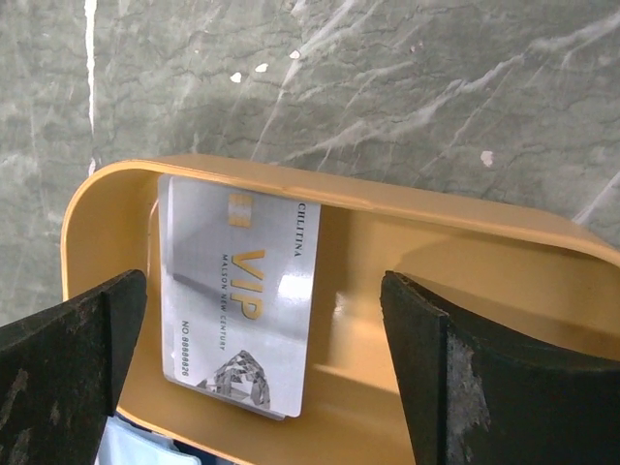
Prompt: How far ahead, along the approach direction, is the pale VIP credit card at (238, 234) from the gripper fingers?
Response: 1cm or so.

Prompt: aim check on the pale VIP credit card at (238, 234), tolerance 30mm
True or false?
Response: true

